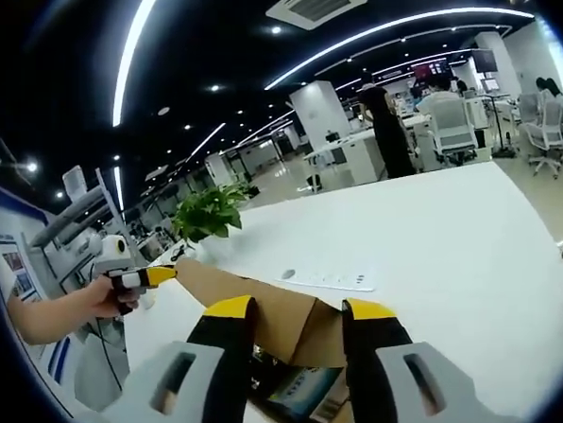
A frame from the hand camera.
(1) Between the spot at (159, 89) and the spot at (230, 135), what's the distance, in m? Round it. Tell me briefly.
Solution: 3.1 m
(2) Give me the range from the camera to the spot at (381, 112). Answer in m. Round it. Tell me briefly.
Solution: Somewhere near 2.0 m.
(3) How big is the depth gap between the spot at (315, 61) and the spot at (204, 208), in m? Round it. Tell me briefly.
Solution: It's 2.9 m deeper.
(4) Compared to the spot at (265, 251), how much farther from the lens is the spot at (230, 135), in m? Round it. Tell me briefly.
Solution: Just about 4.6 m.
